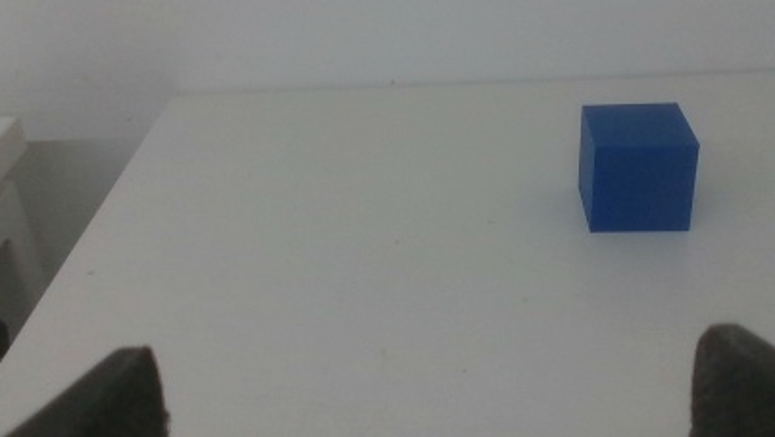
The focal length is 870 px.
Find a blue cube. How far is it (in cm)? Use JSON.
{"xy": [641, 145], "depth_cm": 43.6}
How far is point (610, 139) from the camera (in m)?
0.44
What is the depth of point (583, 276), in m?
0.43
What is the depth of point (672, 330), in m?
0.39
